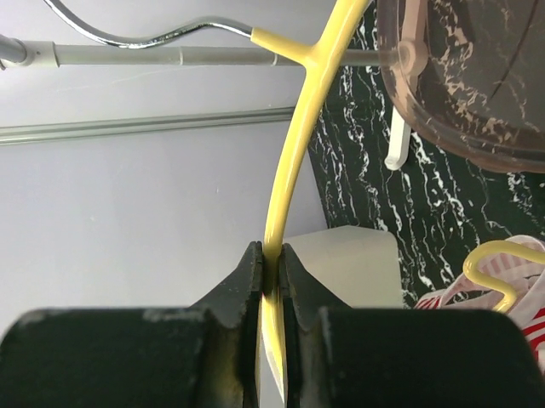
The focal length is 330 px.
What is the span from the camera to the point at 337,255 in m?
0.63

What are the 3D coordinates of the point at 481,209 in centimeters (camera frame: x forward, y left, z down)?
(48.3, -30.1, 0.3)

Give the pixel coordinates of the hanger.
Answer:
(294, 162)

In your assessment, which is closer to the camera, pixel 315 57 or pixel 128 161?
pixel 315 57

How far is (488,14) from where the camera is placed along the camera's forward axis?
0.43m

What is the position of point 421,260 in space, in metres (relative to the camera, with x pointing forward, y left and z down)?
(0.612, -0.269, 0.098)

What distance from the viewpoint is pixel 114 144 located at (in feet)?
2.72

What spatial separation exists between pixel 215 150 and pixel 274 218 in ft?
2.69

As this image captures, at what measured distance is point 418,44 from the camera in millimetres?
520

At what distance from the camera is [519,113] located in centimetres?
41.4

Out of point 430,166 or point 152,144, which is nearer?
point 430,166

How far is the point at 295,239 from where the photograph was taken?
0.73 meters

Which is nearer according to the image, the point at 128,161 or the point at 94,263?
the point at 94,263

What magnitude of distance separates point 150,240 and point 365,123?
571 millimetres

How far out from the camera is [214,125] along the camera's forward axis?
0.91 metres

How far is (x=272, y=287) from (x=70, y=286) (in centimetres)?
79.0

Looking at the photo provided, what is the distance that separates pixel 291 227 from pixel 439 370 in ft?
2.94

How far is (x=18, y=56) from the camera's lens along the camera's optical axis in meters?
0.32
